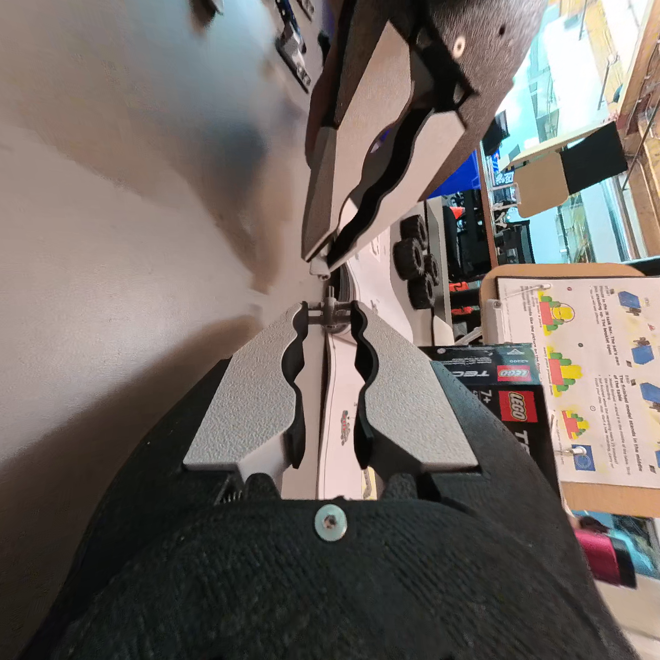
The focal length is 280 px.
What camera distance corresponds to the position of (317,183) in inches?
5.34

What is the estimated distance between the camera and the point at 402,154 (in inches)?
5.72

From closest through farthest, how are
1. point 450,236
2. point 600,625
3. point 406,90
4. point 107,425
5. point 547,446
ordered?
point 600,625 < point 107,425 < point 406,90 < point 547,446 < point 450,236

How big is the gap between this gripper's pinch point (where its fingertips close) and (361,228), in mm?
46

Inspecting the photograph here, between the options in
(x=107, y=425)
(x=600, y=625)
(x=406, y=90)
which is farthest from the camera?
(x=406, y=90)

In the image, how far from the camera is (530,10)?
122 mm

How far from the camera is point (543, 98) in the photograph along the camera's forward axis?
490.5 centimetres

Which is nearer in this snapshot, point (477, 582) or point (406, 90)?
point (477, 582)

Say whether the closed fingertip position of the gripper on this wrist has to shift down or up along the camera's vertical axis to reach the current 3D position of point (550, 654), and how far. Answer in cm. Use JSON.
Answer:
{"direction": "down", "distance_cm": 5.8}

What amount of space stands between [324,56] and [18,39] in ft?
0.706

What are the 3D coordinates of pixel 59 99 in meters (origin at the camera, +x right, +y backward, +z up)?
(-0.100, -0.102, 0.085)

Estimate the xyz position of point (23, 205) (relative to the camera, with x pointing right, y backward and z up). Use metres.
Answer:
(-0.101, -0.091, 0.041)

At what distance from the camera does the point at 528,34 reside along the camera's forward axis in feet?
0.418

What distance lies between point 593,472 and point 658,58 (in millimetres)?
7647

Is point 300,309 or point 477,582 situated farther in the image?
point 300,309

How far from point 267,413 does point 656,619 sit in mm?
8294

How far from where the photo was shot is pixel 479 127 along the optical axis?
147 millimetres

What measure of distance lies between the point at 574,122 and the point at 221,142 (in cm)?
751.4

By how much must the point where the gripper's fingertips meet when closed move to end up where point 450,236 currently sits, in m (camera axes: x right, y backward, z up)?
(0.960, -2.047, 0.727)

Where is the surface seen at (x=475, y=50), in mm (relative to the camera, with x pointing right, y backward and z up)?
(64, -122, 123)

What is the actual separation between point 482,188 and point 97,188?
206.9 cm

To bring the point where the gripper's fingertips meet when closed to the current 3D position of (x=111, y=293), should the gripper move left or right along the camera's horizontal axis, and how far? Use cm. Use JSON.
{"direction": "left", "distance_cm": 8.6}

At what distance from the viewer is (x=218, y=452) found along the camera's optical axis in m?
0.065

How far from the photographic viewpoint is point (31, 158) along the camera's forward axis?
0.094m

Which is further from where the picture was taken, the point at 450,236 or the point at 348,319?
the point at 450,236

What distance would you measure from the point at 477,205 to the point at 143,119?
216.4 cm

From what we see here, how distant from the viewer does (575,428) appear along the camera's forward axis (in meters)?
0.370
